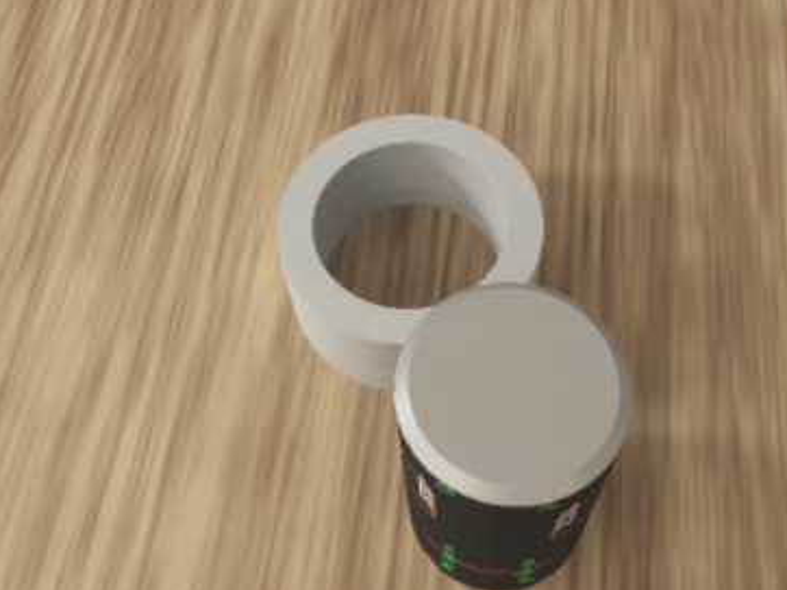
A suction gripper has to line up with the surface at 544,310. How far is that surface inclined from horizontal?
0 deg

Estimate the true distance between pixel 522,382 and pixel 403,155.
163 millimetres

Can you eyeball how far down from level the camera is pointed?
63 deg

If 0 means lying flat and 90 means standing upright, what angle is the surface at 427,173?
90 deg

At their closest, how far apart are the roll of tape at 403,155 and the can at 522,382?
17 millimetres

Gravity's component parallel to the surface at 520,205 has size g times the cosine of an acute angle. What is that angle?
90 deg

